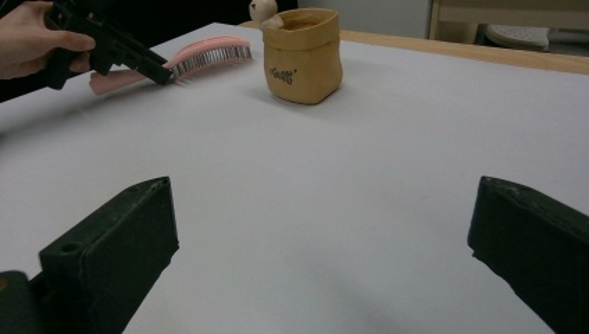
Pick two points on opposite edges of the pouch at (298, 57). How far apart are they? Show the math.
Actual size: about 7.6 cm
Opposite edges: (264, 59), (338, 55)
Size in pixels = sqrt((338 - 264)^2 + (59 - 55)^2) = 74 px
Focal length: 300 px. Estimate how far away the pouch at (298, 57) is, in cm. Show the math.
Distance from the camera = focal length * actual size / size in pixels = 300 * 7.6 / 74 = 30.8 cm
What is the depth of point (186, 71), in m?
0.433
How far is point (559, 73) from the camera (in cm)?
29.5
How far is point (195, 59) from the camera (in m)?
0.429
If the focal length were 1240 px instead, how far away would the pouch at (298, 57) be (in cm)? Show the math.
Distance from the camera = focal length * actual size / size in pixels = 1240 * 7.6 / 74 = 127.4 cm
